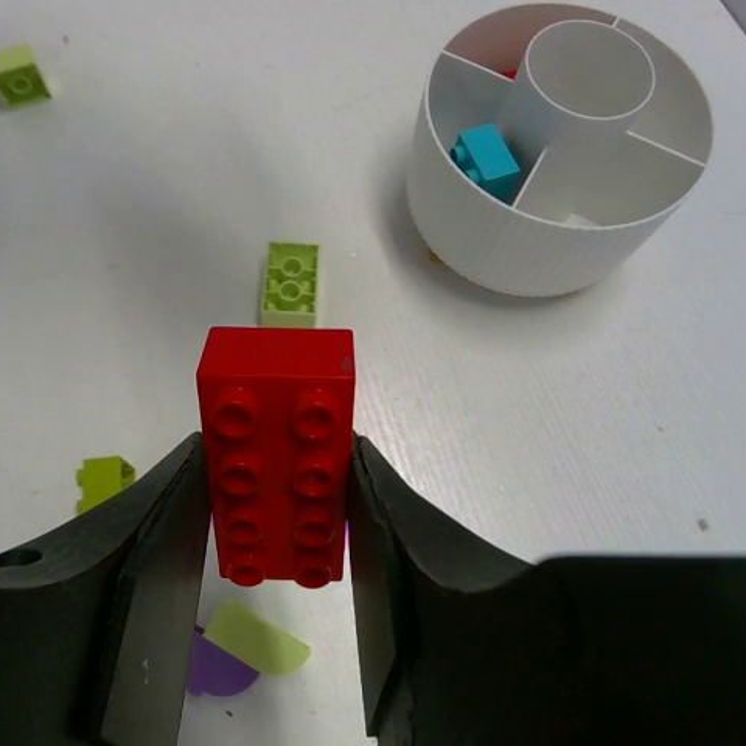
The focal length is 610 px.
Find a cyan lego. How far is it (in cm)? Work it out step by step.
Location: (481, 151)
Edge pixels: (462, 132), (517, 187)
Size in pixels = sqrt((517 - 462)^2 + (187 - 132)^2) = 78 px
Physical size ≈ 3.9 cm
Distance = focal length * physical size / size in pixels = 610 * 3.9 / 78 = 30.5 cm
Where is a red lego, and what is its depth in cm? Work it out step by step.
Location: (277, 387)
Edge pixels: (207, 457), (348, 457)
Size in pixels = 348 - 207 = 141 px
Physical size ≈ 3.0 cm
Distance = focal length * physical size / size in pixels = 610 * 3.0 / 141 = 13.0 cm
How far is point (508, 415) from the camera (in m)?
0.352
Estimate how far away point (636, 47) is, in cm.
29.2
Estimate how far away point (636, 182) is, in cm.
32.0
